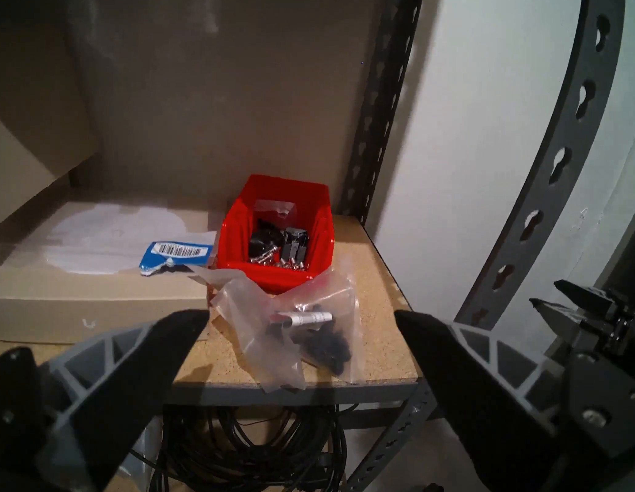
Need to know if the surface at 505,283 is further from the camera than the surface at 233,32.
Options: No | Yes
No

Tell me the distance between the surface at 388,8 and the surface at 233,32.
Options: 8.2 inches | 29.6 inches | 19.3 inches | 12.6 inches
8.2 inches

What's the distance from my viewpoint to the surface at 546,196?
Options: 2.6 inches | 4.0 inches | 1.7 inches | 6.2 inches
6.2 inches

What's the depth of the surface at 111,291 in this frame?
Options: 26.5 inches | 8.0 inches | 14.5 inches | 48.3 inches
8.0 inches

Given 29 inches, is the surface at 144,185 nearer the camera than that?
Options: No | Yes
Yes

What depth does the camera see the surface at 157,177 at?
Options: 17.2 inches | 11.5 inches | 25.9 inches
17.2 inches

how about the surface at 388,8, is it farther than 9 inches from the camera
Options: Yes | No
Yes

